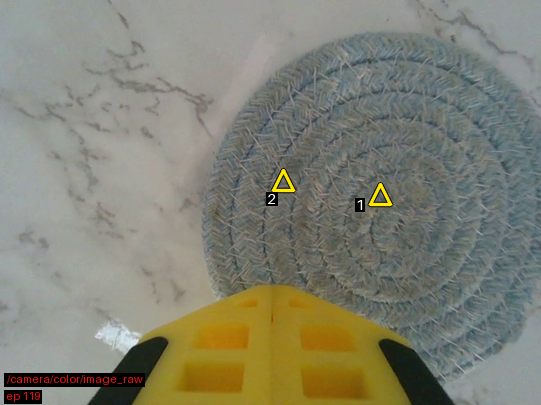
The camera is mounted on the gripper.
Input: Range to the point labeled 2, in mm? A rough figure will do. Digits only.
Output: 97
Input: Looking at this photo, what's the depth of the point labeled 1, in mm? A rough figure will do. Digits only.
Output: 99
